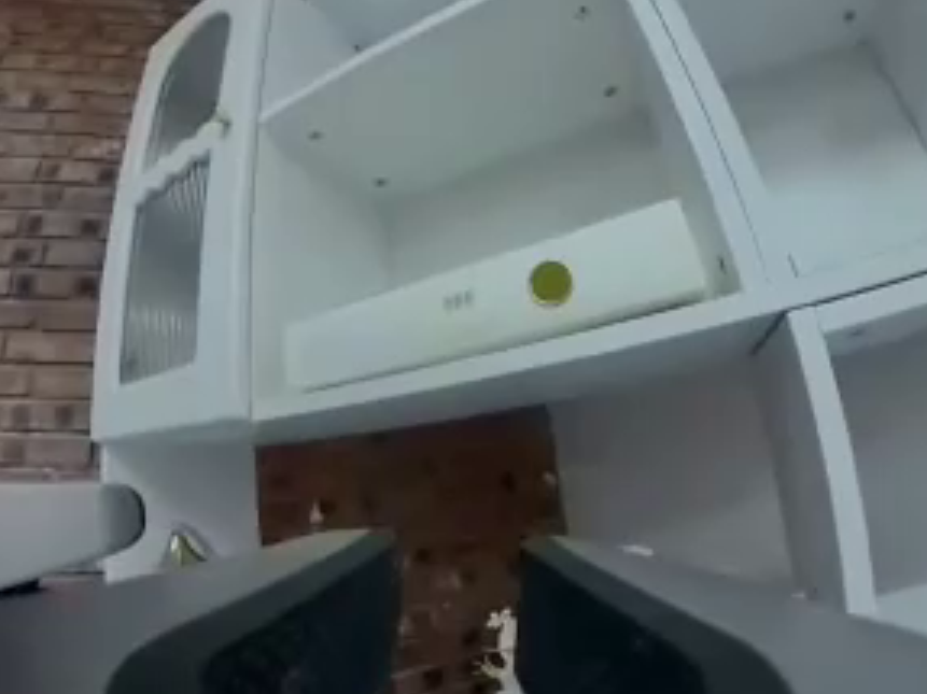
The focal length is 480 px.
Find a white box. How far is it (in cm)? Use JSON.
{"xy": [502, 292], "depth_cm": 30.2}
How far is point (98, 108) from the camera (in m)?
0.827
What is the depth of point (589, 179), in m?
0.556
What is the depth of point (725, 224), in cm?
25.6
